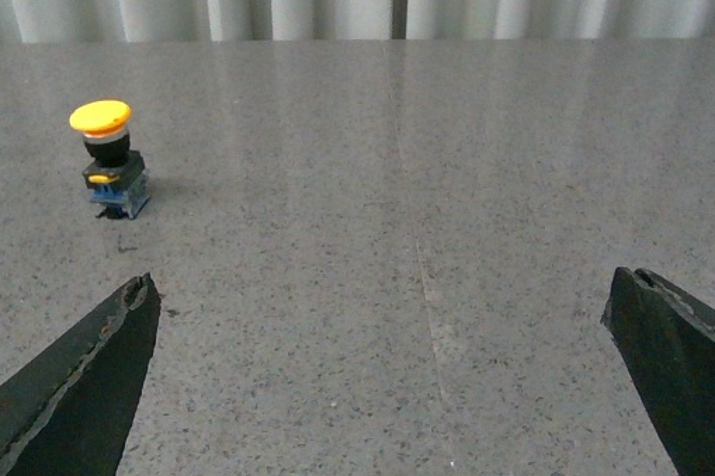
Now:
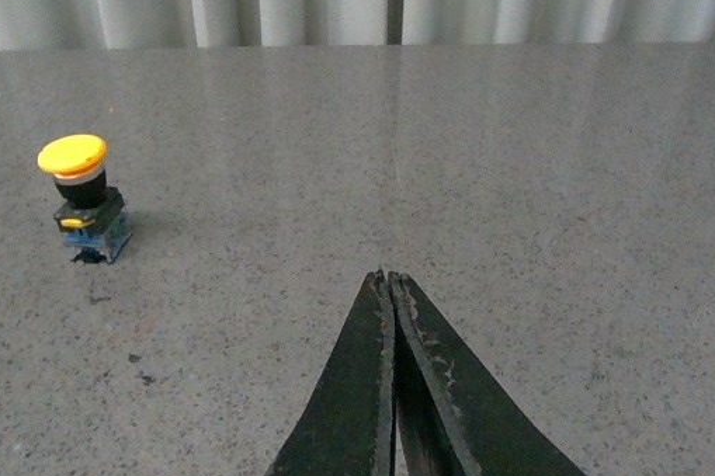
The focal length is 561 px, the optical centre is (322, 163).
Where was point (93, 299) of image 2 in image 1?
[121, 249]
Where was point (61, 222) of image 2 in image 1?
[88, 179]
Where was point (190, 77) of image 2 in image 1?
[205, 67]
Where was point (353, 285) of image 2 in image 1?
[358, 239]
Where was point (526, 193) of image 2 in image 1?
[519, 165]
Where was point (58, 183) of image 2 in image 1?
[87, 142]
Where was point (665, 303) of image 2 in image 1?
[644, 256]
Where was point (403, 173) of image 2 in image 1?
[405, 148]
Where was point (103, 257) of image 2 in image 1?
[125, 214]
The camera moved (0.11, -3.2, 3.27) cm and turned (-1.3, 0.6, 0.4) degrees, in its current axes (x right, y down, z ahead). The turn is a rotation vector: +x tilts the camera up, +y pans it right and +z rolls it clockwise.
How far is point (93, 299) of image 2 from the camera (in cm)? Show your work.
Same point in image 1: (121, 249)
Lens distortion: small
With the camera's turn undone = (121, 249) rotated by (1.3, -0.6, -0.4) degrees = (116, 238)
Parallax in y = 238 - 299 = -61 px
Pixels from centre = 238 - 163 = 75 px
Depth = (focal length * move down - pixels from centre * move ahead) / parallax = (561 * (-3.2) - 75 * 3.27) / (-61) = (-1795.2 - 245.25) / (-61) = -2040.45 / (-61) = 33.5 cm
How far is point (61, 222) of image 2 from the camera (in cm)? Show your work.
Same point in image 1: (88, 179)
Lens distortion: small
With the camera's turn undone = (88, 179) rotated by (1.3, -0.6, -0.4) degrees = (81, 168)
Parallax in y = 168 - 222 = -54 px
Pixels from centre = 168 - 163 = 5 px
Depth = (focal length * move down - pixels from centre * move ahead) / parallax = (561 * (-3.2) - 5 * 3.27) / (-54) = (-1795.2 - 16.35) / (-54) = -1811.55 / (-54) = 33.5 cm
